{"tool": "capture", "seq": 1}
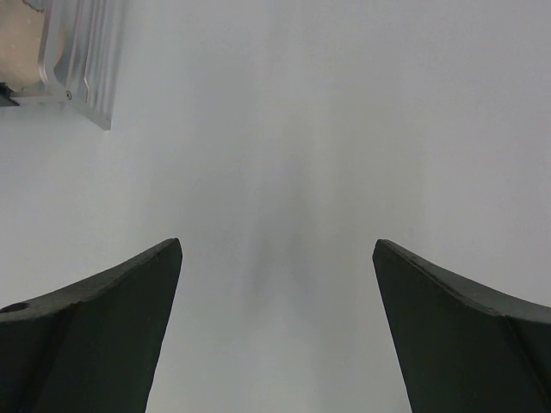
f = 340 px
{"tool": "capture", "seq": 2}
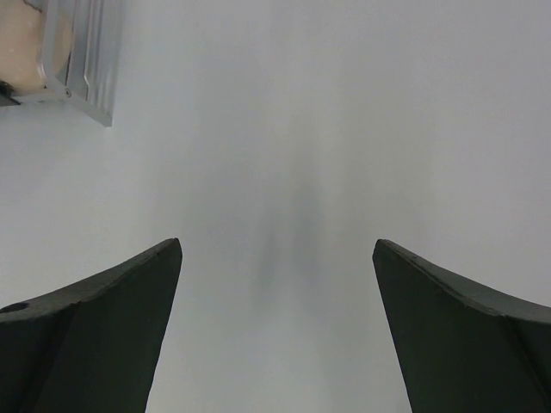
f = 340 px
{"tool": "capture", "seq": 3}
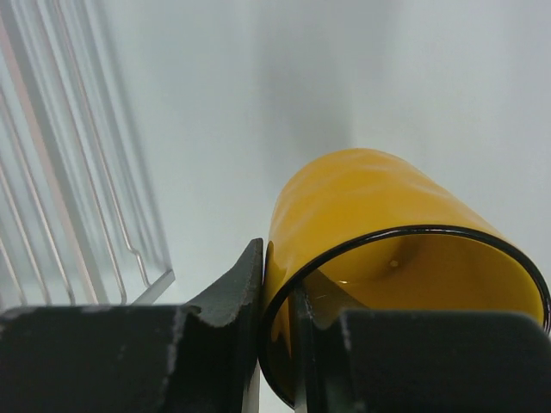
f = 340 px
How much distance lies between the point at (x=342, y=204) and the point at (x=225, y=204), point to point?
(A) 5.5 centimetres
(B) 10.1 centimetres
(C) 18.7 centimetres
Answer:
(C)
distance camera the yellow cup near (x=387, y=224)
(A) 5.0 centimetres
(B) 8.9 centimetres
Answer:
(B)
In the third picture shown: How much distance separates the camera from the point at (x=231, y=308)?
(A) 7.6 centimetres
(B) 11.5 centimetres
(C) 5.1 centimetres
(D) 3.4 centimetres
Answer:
(A)
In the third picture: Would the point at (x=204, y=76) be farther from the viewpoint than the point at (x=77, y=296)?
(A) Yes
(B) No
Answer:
(B)
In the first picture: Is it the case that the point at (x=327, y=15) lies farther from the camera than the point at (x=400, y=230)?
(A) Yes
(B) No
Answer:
(A)
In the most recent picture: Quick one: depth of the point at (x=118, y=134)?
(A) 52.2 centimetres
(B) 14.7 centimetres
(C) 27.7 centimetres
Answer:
(C)
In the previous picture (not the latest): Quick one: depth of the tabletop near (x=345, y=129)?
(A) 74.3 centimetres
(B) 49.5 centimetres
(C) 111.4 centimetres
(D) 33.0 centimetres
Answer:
(D)
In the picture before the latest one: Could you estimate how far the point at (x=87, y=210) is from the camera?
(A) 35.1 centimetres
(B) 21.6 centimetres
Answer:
(A)
